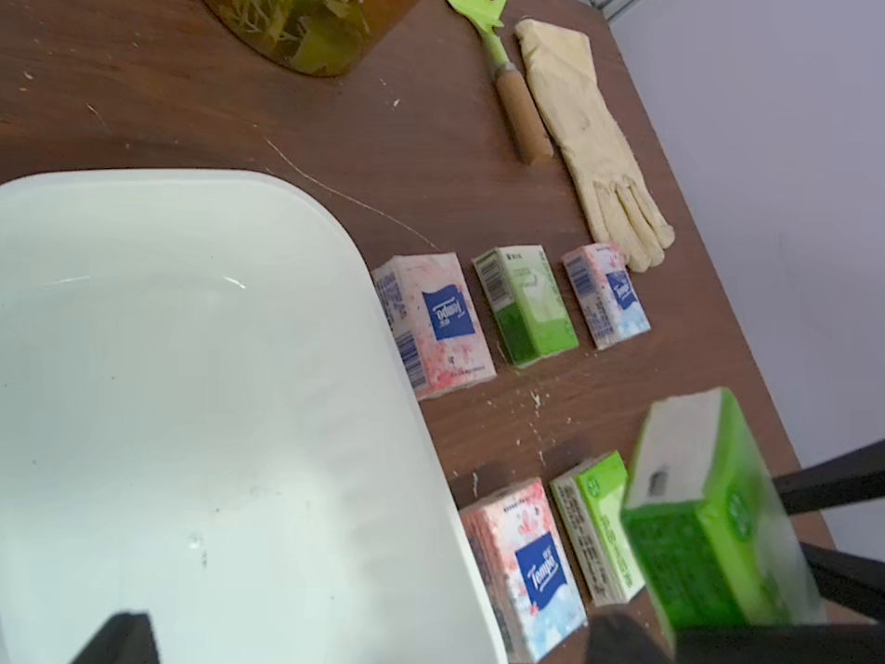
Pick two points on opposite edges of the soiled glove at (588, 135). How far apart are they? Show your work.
Real size ~ 24.8 cm
Opposite edges: (538, 22), (648, 268)
Size in pixels = sqrt((648 - 538)**2 + (268 - 22)**2) = 269 px
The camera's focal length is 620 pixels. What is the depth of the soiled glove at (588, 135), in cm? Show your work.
Depth = focal length * real size / size in pixels = 620 * 24.8 / 269 = 57.2 cm
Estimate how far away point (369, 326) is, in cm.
27.3
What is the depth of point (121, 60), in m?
0.321
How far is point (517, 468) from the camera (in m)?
0.391
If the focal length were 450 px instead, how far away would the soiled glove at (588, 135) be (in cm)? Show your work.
Depth = focal length * real size / size in pixels = 450 * 24.8 / 269 = 41.5 cm
